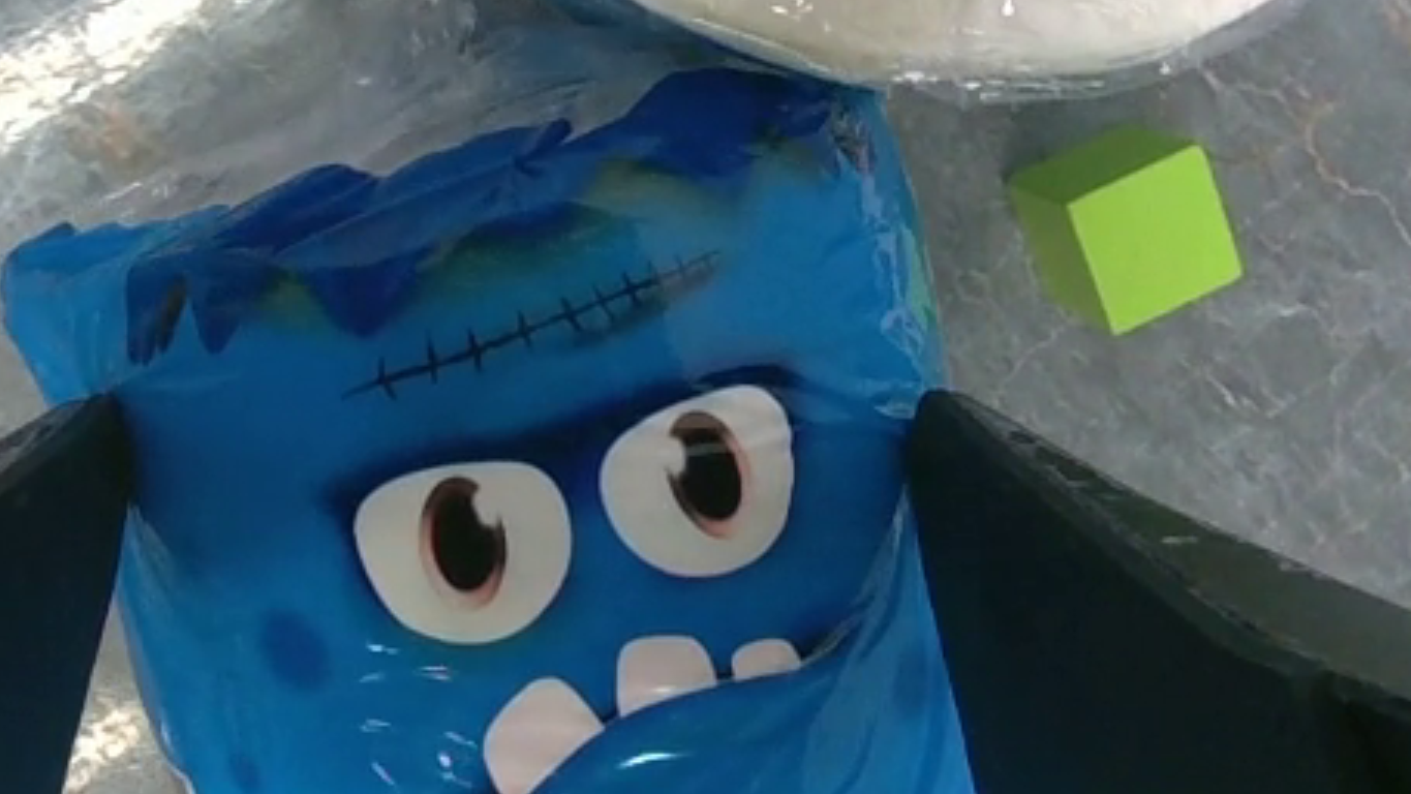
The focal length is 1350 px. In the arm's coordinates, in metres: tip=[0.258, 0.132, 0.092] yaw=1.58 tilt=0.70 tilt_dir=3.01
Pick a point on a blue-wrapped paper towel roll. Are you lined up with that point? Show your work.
Blue-wrapped paper towel roll: at (534, 572)
Where the gripper would land if lowered straight down: (518, 431)
Error right in the image ≈ 0.000 m
Error up in the image ≈ -0.008 m
Image right, in the arm's axes = (cos(yaw), sin(yaw)) = (cos(1.58), sin(1.58)) = (-0.009, 1.000)
Image up, in the arm's axes = (-sin(yaw), cos(yaw)) = (-1.000, -0.009)
Move = error right * image right + error up * image up = 0.000 * (-0.009, 1.000) + (-0.008) * (-1.000, -0.009) = (0.008, 0.000) m
Target = tip + move = (0.258, 0.132) + (0.008, 0.000) = (0.266, 0.132) m
Distance to move = sqrt(0.008^2 + 0.000^2) = 0.008 m
Lined up (within 0.02 m)? 0.008 < 0.02, so yes
